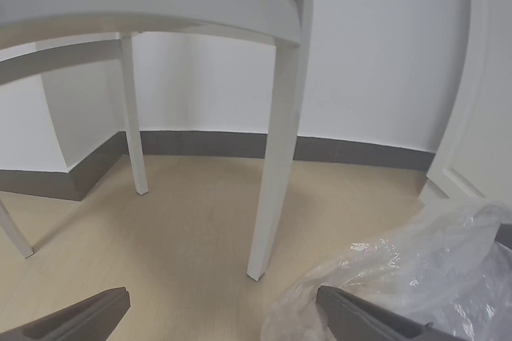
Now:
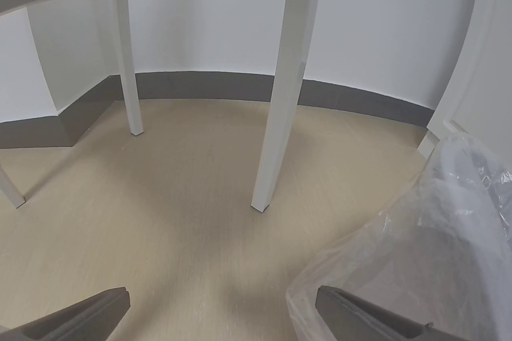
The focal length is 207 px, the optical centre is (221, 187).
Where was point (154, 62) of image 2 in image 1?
[160, 121]
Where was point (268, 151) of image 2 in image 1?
[260, 231]
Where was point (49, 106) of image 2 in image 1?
[60, 163]
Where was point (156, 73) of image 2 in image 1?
[160, 132]
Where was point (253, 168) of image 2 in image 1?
[250, 233]
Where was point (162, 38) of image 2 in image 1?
[167, 99]
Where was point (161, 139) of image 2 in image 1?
[164, 200]
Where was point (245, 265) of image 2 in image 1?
[238, 333]
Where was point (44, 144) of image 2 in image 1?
[53, 196]
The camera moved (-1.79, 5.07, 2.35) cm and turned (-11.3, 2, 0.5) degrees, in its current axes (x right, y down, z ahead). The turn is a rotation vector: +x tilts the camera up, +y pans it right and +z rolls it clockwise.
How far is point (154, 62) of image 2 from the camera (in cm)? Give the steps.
In image 1: (160, 121)
Lens distortion: too large to triangulate
Estimated depth ≈ 58.7 cm
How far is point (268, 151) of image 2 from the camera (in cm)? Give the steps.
In image 1: (260, 231)
Lens distortion: small
With the camera's turn undone = (260, 231) rotated by (11.3, -2, -0.5) degrees = (252, 189)
Shift in y = 189 − 151 = 38 px
Pixels from centre = 189 − 187 = 2 px
Depth = (focal length × move down − pixels from centre × move ahead) / shift = (207 × 5.07 − 2 × 2.35) / 38 = (1049.49 − 4.7) / 38 = 1044.79 / 38 = 27.5 cm
